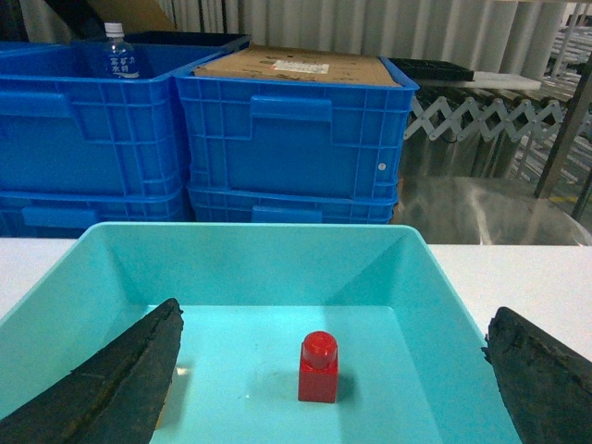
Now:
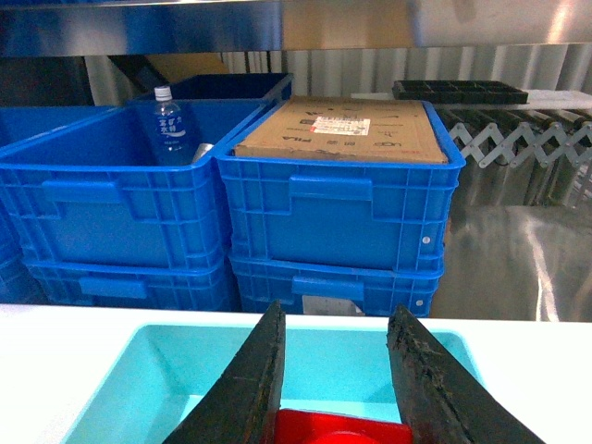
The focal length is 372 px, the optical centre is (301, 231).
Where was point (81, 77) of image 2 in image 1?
[17, 20]
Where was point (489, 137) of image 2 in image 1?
[439, 110]
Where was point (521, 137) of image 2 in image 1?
[467, 111]
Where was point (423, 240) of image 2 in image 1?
[379, 166]
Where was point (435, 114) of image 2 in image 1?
[389, 62]
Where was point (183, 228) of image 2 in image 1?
[139, 150]
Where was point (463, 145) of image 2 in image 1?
[415, 117]
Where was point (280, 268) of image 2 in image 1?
[240, 198]
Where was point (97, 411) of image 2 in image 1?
[50, 290]
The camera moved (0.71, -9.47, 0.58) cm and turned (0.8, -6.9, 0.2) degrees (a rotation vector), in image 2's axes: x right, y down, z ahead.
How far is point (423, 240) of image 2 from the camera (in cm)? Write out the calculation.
In image 1: (379, 166)
Lens distortion: small
Corrected for the turn = (379, 166) rotated by (-0.8, 6.9, -0.2) degrees = (427, 169)
Parallax in y = 169 - 240 = -71 px
Pixels from centre = 169 - 231 = -62 px
Depth = (focal length * move down - pixels from centre * move ahead) / parallax = (372 * (-9.47) - (-62) * 0.58) / (-71) = (-3522.84 - (-35.96)) / (-71) = -3486.88 / (-71) = 49.1 cm
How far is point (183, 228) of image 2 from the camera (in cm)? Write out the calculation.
In image 1: (139, 150)
Lens distortion: small
Corrected for the turn = (139, 150) rotated by (-0.8, 6.9, -0.2) degrees = (190, 159)
Parallax in y = 159 - 228 = -69 px
Pixels from centre = 159 - 231 = -72 px
Depth = (focal length * move down - pixels from centre * move ahead) / parallax = (372 * (-9.47) - (-72) * 0.58) / (-69) = (-3522.84 - (-41.76)) / (-69) = -3481.08 / (-69) = 50.5 cm
